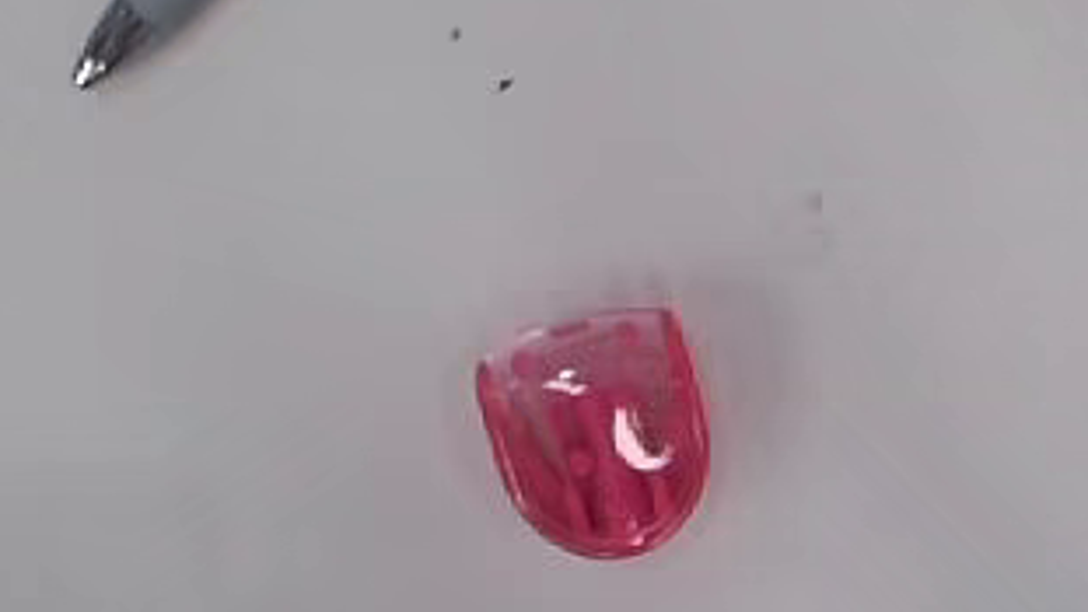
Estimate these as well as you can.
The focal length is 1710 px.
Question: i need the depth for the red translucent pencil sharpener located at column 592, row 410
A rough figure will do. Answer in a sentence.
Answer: The red translucent pencil sharpener located at column 592, row 410 sits 29 cm from the camera.

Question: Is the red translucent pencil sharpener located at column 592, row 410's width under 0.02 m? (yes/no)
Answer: no

